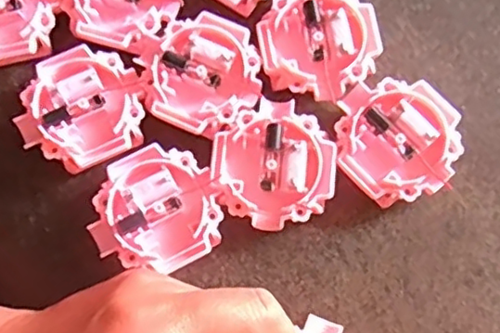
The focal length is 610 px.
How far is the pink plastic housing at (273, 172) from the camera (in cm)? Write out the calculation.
Edge pixels: (265, 98), (265, 231)
True size ~ 5.8 cm
Size in the image = 231 - 98 = 133 px
Distance from the camera = focal length * true size / size in the image = 610 * 5.8 / 133 = 26.6 cm
